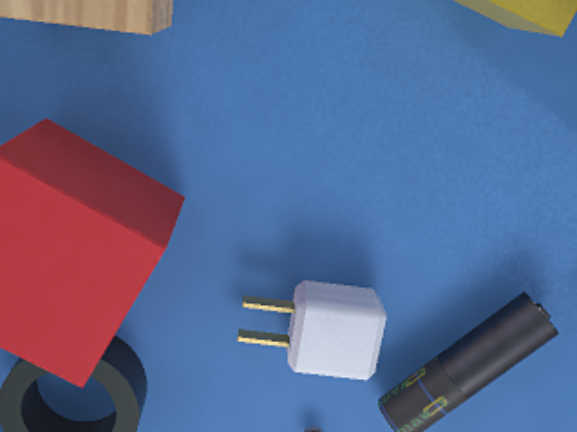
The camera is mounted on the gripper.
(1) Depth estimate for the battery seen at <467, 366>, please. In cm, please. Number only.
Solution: 24.7
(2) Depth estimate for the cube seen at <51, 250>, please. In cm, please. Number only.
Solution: 19.5
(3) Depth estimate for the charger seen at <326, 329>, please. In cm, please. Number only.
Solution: 23.6
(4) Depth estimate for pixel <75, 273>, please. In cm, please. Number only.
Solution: 19.7
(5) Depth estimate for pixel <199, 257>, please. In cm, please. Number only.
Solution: 25.0
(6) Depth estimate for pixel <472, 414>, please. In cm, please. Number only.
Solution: 27.2
